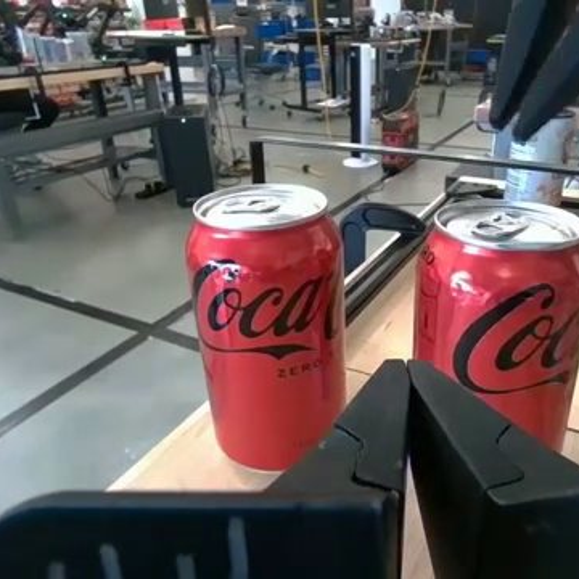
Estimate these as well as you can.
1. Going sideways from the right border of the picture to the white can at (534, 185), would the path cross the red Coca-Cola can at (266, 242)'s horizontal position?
no
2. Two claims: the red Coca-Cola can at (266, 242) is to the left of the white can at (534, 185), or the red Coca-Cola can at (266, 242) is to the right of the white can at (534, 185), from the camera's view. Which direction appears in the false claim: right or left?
right
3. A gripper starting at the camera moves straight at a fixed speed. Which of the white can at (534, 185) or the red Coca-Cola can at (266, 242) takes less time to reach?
the red Coca-Cola can
